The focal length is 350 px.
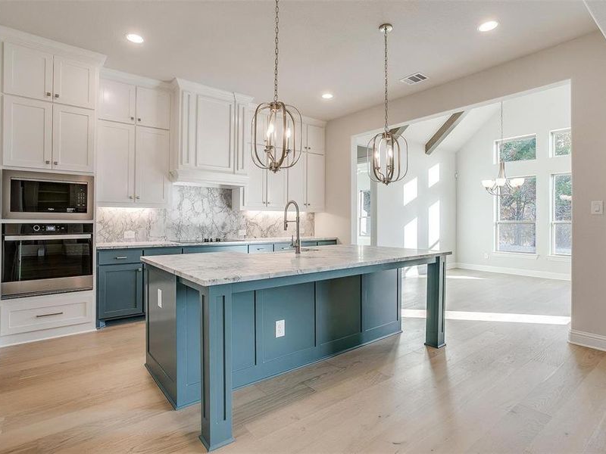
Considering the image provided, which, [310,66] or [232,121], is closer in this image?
[310,66]

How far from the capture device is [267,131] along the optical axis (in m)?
2.41

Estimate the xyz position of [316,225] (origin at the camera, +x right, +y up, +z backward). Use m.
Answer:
(0.23, 0.03, -6.26)

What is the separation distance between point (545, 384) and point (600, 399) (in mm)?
295

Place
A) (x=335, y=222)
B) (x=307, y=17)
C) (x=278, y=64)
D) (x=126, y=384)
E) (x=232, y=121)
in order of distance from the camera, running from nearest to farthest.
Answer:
(x=126, y=384) < (x=307, y=17) < (x=278, y=64) < (x=232, y=121) < (x=335, y=222)

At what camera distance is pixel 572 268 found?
3.30 m

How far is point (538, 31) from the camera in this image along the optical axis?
3.16m

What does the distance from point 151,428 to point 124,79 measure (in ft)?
12.3

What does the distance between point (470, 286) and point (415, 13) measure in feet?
15.6

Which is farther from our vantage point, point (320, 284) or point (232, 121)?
point (232, 121)

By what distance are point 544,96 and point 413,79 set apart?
481cm

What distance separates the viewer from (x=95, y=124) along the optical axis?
361cm

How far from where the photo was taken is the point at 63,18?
117 inches

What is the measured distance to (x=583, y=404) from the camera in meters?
2.20

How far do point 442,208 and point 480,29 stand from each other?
5.78 m

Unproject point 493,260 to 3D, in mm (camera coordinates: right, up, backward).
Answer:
(4377, -776, -8169)

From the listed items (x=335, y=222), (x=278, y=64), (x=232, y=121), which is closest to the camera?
(x=278, y=64)

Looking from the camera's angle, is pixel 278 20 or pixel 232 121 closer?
pixel 278 20

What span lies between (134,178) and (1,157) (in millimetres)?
1231

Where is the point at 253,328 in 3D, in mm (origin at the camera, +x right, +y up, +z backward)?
(-344, -705, -2440)

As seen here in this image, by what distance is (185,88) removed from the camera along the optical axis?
14.1 feet

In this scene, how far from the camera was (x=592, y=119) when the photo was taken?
318 cm

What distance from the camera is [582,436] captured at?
1868mm
